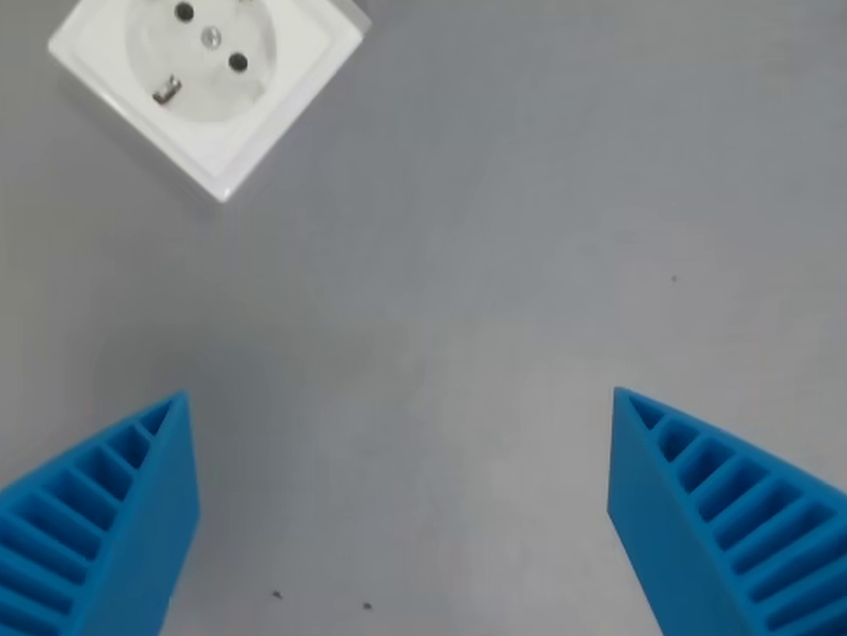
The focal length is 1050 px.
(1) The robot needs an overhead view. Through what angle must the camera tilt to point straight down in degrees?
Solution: About 20°.
